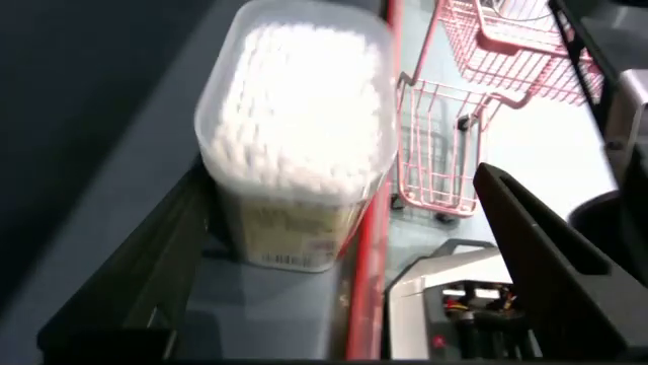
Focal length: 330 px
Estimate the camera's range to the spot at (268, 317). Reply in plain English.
The camera sees the spot at (268, 317) at a depth of 5.7 inches.

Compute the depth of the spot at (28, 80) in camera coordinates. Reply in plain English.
The spot at (28, 80) lies at roughly 8.4 inches from the camera.

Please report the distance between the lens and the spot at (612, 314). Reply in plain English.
In camera coordinates, the spot at (612, 314) has a depth of 2.9 inches.

